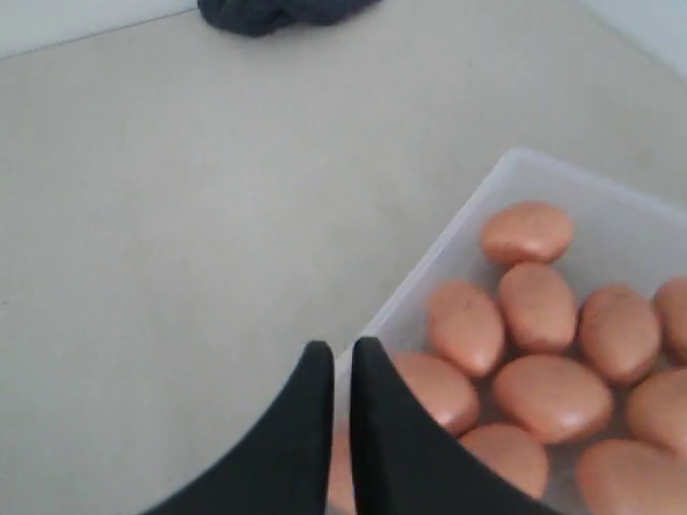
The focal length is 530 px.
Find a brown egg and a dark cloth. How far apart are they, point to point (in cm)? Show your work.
Brown egg: at (547, 392), depth: about 26.4 cm
Dark cloth: at (256, 18), depth: about 56.3 cm
Offset across the image: about 36.3 cm
Depth offset = 56.3 - 26.4 = 29.9 cm
Distance = sqrt(offset across the image^2 + depth offset^2) = sqrt(36.3^2 + 29.9^2) = 47.0 cm
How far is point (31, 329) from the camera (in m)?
0.361
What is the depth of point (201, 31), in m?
0.606
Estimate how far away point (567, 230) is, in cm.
32.8
